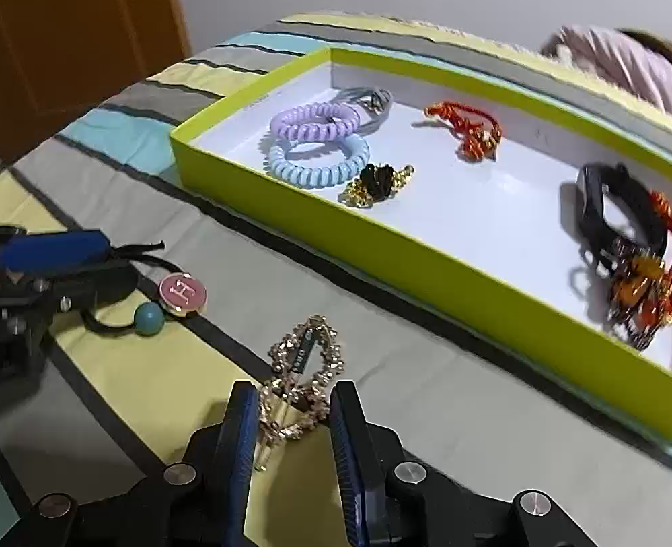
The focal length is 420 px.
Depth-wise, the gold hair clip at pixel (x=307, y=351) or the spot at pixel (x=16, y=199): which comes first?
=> The gold hair clip at pixel (x=307, y=351).
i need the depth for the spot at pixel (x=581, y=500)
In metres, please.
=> 0.107 m.
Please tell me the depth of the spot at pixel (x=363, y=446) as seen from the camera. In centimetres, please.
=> 8.6 cm.
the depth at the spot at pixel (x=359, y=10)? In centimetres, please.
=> 110.0 cm.
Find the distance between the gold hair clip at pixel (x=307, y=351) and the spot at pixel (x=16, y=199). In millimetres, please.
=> 247 mm.
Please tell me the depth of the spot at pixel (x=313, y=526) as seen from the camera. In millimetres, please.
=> 108 mm.
